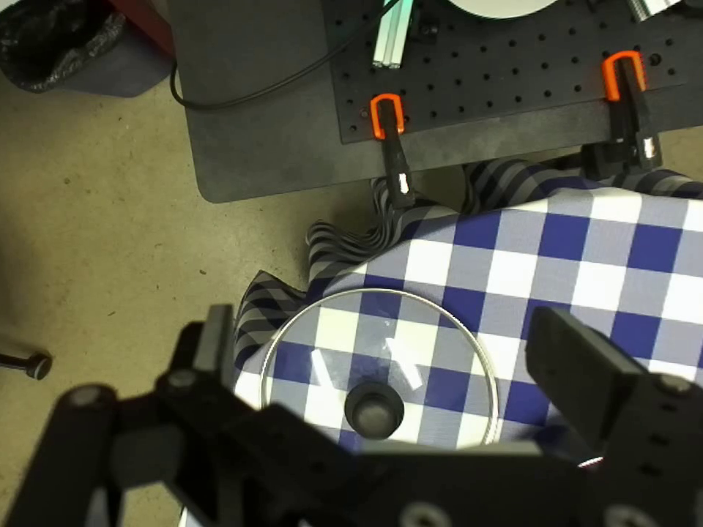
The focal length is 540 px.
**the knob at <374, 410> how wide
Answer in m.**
0.062 meters

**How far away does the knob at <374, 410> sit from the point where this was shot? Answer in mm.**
534 millimeters

